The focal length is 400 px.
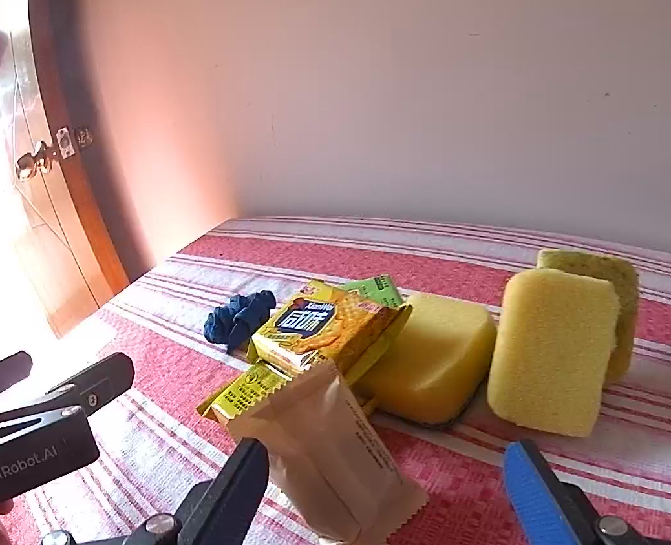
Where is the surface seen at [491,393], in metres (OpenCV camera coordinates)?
(0.064, 0.049, 0.151)

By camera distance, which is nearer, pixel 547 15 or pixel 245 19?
pixel 547 15

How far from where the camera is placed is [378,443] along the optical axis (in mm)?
138

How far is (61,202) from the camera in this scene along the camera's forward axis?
0.60m

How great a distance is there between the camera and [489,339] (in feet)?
0.58

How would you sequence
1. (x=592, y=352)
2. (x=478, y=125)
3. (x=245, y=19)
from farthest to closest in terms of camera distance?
(x=245, y=19) > (x=478, y=125) > (x=592, y=352)

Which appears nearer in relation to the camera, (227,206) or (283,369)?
(283,369)

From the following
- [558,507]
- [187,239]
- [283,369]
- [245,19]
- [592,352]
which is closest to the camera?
[558,507]

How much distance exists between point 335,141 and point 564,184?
24.3 centimetres

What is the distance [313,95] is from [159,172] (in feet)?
1.19

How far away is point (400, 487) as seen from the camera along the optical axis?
0.14m

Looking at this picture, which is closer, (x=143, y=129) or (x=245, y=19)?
(x=245, y=19)

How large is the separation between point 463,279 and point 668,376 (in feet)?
0.53

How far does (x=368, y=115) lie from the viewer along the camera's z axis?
39.3 centimetres

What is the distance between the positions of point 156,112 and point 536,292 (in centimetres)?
63.3

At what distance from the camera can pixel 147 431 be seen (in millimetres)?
214

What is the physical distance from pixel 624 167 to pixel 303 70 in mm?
336

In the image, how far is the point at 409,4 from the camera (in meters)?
0.31

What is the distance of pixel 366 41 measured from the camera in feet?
1.16

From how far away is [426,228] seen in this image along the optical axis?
380 millimetres

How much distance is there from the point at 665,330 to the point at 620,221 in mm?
139

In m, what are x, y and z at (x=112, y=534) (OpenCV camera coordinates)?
(-0.122, 0.126, 0.149)

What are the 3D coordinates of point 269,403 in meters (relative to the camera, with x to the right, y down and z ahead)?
(-0.024, 0.046, 0.135)
